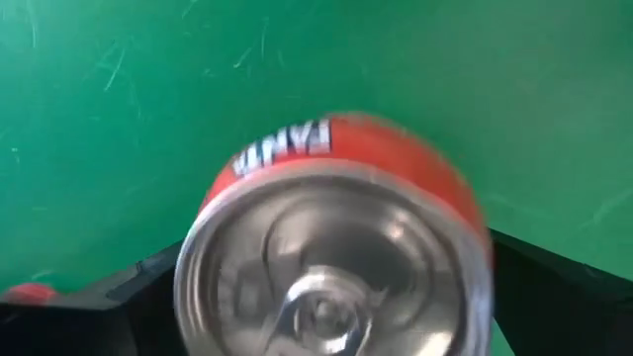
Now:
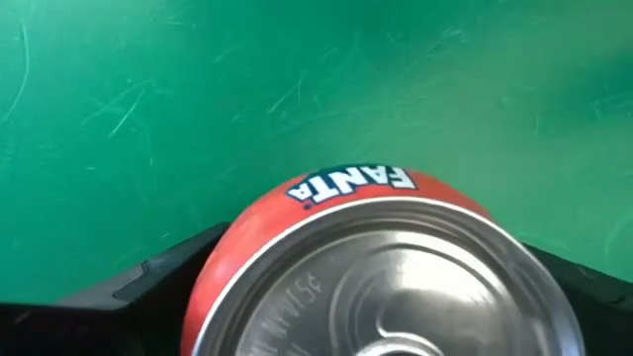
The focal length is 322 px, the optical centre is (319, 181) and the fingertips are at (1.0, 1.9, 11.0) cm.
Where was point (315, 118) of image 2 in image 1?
[279, 73]
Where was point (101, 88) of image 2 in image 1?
[93, 46]
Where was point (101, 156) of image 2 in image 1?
[101, 108]
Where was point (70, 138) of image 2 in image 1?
[77, 92]
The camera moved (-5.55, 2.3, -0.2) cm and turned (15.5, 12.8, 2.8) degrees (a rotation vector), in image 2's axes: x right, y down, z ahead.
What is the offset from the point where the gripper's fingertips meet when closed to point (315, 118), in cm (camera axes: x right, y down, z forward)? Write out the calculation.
In image 1: (279, 73)
Lens distortion: small
Corrected for the turn = (279, 73) rotated by (-15.5, -12.8, -2.8) degrees = (203, 165)
Disparity in x = 203 - 315 = -112 px
Pixels from centre = 203 - 319 = -116 px
Depth = (focal length * move right - pixels from centre * move ahead) / disparity = (322 * (-5.55) - (-116) * (-0.2)) / (-112) = (-1787.1 - 23.2) / (-112) = -1810.3 / (-112) = 16.2 cm
Right of the camera = (x - centre x) * depth / focal length = (315 - 319) * 16.2 / 322 = -0.2 cm
Down from the camera = (y - centre y) * depth / focal length = (118 - 181) * 16.2 / 322 = -3.2 cm
Offset = (right, down, depth) - fingertips = (-0.2, -3.2, 16.2) - (1.0, 1.9, 11.0) = (-1.2, -5.1, 5.2) cm
Between the fingers? no
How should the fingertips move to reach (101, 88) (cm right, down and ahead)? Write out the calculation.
In image 1: (93, 46)
Lens distortion: small
Corrected for the turn = (93, 46) rotated by (-15.5, -12.8, -2.8) degrees = (-17, 137)
Disparity in x = -17 - 101 = -118 px
Pixels from centre = -17 - 319 = -336 px
Depth = (focal length * move right - pixels from centre * move ahead) / disparity = (322 * (-5.55) - (-336) * (-0.2)) / (-118) = (-1787.1 - 67.2) / (-118) = -1854.3 / (-118) = 15.7 cm
Right of the camera ≈ -10.8 cm
Down from the camera ≈ -4.6 cm
Offset = (right, down, depth) - fingertips = (-10.8, -4.6, 15.7) - (1.0, 1.9, 11.0) = (-11.8, -6.5, 4.7) cm
Between the fingers? no
